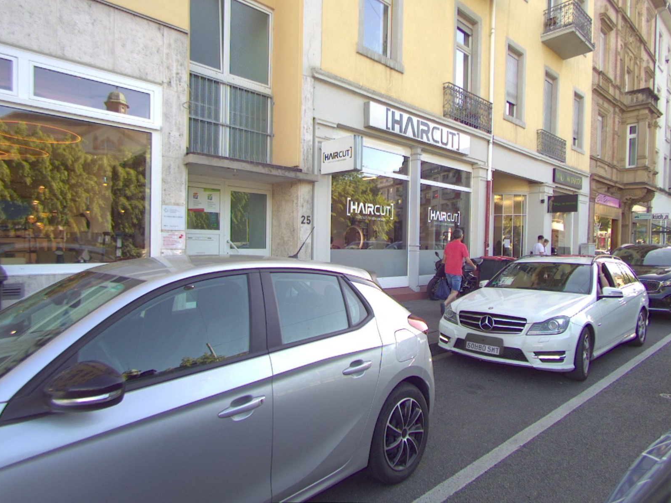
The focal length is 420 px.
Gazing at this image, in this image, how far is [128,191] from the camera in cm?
730

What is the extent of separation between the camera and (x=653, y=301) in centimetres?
742

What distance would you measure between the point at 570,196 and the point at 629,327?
1021cm

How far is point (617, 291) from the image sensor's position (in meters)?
5.61

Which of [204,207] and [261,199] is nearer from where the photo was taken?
[204,207]

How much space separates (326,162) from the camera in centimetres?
787

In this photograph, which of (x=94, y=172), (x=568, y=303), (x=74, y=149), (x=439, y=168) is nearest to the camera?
(x=568, y=303)

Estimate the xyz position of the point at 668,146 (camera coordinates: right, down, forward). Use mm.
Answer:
(22305, -6765, 28720)

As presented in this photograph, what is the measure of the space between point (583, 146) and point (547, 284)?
14583 mm

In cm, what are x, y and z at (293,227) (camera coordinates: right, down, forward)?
(-80, -44, 780)

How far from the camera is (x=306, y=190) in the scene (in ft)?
25.5

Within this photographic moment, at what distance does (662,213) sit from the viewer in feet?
87.0

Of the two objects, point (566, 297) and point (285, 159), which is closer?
point (566, 297)

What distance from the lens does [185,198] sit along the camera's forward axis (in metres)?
6.20

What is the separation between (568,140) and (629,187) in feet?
24.9

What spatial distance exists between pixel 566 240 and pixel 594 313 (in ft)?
48.6

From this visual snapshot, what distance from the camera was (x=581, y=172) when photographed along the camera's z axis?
17.2 m

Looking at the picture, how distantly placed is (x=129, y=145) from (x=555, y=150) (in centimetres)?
1475

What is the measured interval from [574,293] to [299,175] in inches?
180

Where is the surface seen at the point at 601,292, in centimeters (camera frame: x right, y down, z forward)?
(348, 51, 560)

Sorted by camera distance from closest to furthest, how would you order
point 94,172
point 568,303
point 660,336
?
1. point 568,303
2. point 660,336
3. point 94,172

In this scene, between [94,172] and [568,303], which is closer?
[568,303]

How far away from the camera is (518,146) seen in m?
13.4
